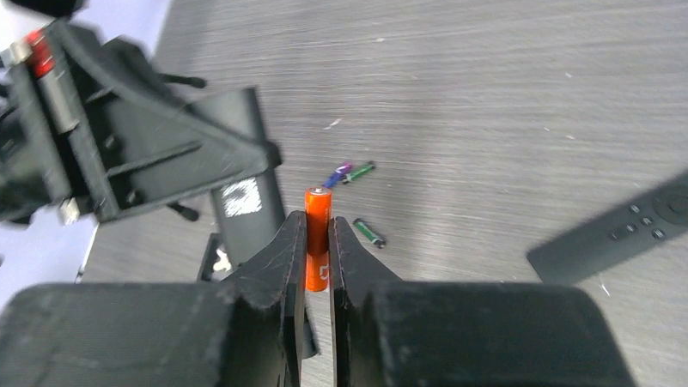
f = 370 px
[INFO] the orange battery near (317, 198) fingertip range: 1.6 cm.
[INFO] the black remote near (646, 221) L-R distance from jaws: 25.7 cm to the right.
